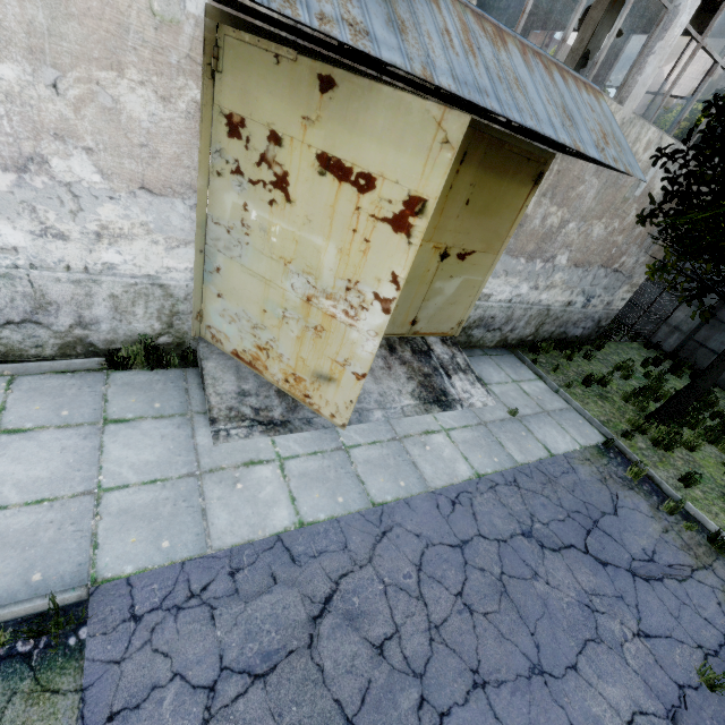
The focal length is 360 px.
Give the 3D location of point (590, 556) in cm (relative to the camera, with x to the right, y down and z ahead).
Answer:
(328, 279, 521)

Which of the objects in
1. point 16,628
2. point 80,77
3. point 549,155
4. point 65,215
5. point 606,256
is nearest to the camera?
point 16,628

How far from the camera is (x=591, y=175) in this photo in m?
7.17

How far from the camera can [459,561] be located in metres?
4.54

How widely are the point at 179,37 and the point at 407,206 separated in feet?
9.36

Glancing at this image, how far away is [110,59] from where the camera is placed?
138 inches

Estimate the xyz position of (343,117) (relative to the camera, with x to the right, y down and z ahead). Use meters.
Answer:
(-0.18, -2.32, 3.43)

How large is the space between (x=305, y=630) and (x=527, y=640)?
8.20ft

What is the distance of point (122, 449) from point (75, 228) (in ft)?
8.73

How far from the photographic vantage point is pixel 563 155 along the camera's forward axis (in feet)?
21.5

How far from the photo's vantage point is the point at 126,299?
5.00m

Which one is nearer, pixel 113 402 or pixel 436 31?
pixel 436 31

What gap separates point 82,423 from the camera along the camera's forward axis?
4473mm

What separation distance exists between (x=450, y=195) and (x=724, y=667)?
740cm

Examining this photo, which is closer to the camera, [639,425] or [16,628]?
[16,628]

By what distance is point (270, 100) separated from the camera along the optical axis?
3701mm

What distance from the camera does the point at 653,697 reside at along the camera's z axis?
3.96m

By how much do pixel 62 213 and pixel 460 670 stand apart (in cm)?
648

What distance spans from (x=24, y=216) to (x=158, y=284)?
1.47 meters

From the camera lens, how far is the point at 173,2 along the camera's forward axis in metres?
3.45

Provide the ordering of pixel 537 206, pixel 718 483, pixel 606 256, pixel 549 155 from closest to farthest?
pixel 549 155, pixel 537 206, pixel 718 483, pixel 606 256

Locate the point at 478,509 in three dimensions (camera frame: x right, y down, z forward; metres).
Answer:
(1.69, 2.14, 5.28)

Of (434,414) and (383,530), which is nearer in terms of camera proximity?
(383,530)
